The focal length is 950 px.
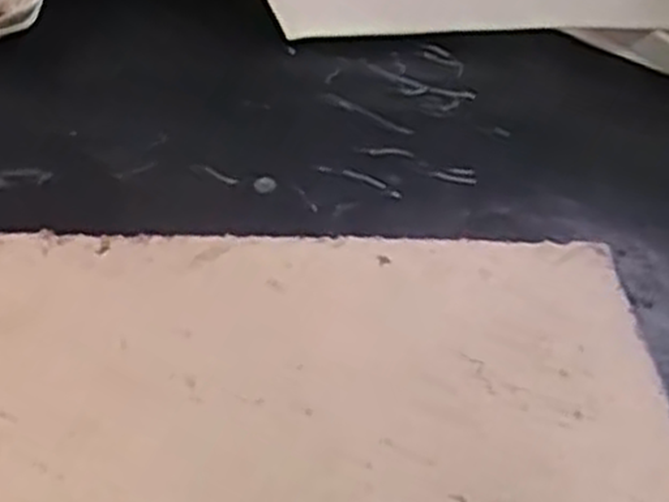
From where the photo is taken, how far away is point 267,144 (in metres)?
0.36

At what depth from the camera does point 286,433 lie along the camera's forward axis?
0.23m

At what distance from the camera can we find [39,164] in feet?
1.12

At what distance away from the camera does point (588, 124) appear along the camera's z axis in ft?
1.33

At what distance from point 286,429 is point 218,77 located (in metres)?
0.21

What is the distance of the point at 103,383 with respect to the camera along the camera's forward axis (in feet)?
0.79

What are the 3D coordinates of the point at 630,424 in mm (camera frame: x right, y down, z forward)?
(77, 45, 247)

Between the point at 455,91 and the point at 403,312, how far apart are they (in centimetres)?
15.7

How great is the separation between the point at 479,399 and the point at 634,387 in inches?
1.71

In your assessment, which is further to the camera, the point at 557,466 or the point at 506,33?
the point at 506,33

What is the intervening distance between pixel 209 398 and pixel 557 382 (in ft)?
0.31

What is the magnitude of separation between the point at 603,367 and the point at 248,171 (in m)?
0.15

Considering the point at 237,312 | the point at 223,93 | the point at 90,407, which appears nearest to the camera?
the point at 90,407

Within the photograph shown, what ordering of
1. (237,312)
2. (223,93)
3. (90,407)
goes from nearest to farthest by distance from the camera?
(90,407) < (237,312) < (223,93)

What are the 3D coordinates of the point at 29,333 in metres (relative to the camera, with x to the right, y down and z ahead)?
(-0.080, 0.022, 0.248)

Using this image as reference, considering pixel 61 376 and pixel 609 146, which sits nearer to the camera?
pixel 61 376

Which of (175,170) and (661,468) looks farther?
(175,170)

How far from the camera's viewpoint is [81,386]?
0.24 metres

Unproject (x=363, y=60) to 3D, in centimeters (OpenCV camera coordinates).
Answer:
(1.2, -8.2, 40.7)

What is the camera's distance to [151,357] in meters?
0.25

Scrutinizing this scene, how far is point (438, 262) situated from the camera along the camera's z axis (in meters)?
0.29

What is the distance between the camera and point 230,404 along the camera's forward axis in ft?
0.78

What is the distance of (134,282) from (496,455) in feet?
0.36
